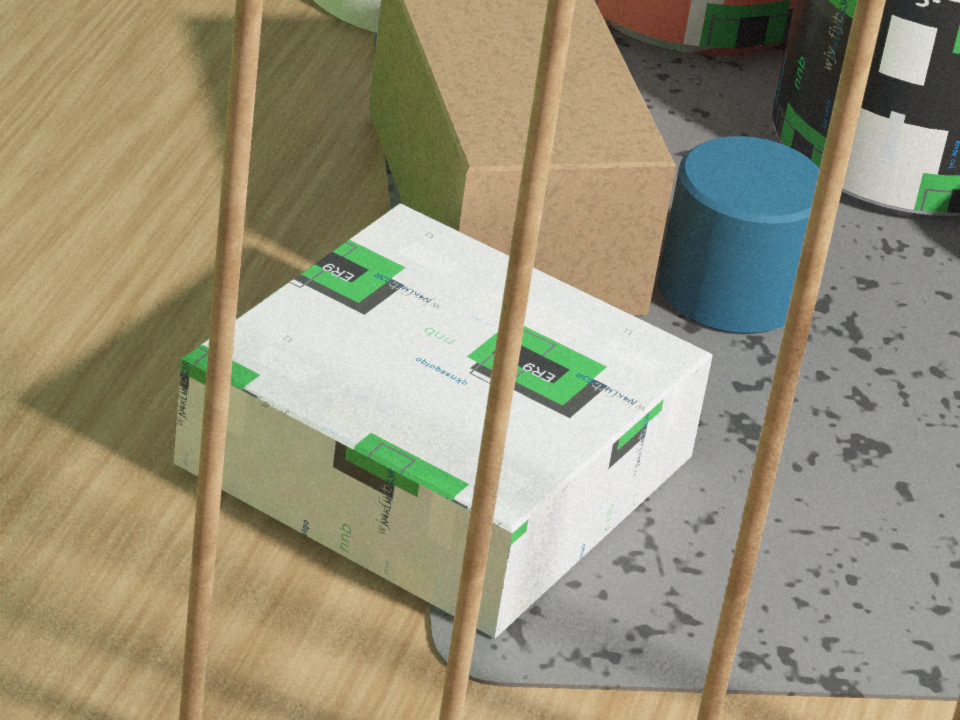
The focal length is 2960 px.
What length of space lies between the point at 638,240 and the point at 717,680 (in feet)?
0.588

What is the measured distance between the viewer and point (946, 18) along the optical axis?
720 millimetres

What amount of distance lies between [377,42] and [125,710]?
0.232m

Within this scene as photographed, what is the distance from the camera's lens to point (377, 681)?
0.600 metres

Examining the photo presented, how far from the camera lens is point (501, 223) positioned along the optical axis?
68.3 centimetres

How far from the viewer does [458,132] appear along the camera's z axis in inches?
26.90

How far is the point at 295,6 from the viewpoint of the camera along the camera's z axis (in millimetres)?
810

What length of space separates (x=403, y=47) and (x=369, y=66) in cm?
6.3

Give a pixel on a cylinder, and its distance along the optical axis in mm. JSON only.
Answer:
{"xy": [737, 233], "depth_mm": 691}

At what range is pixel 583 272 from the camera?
2.288ft

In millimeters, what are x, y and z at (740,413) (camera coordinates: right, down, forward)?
(60, 12, 684)

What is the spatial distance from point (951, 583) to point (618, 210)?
4.64 inches

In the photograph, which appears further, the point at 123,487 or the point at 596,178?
the point at 596,178

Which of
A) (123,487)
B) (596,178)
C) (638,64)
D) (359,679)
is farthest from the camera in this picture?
(638,64)

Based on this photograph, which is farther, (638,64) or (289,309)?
(638,64)

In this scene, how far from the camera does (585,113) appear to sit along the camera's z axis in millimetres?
697

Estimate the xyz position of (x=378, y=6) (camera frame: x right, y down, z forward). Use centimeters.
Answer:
(-2.7, -9.5, 79.7)

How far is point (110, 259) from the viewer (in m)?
0.706
